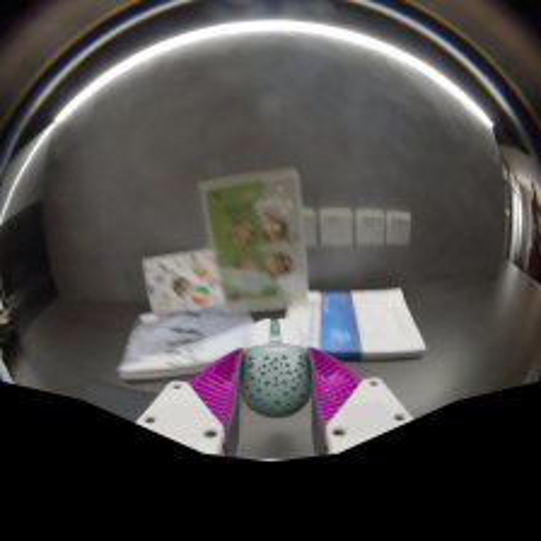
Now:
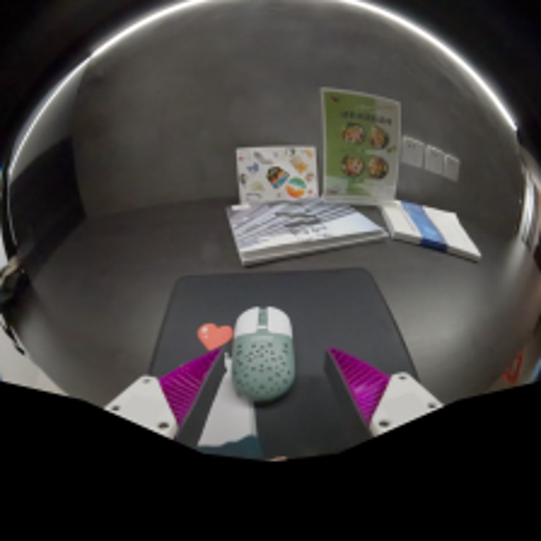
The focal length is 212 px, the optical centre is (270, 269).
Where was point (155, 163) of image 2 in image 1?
[96, 264]
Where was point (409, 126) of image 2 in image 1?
[330, 195]
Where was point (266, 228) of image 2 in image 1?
[154, 345]
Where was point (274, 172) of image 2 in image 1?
[177, 282]
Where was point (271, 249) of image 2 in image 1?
[141, 370]
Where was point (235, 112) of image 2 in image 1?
[143, 220]
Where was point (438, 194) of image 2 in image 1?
[382, 267]
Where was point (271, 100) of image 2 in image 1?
[170, 204]
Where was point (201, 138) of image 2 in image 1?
[123, 247]
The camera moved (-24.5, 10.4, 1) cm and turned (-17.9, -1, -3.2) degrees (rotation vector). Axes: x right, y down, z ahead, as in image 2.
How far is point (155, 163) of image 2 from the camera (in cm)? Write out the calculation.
Match in image 1: (96, 264)
Lens distortion: too large to triangulate
Estimated depth ~ 50.7 cm
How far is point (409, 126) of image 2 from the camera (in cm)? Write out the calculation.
Match in image 1: (330, 195)
Lens distortion: too large to triangulate
Estimated depth ~ 40.9 cm
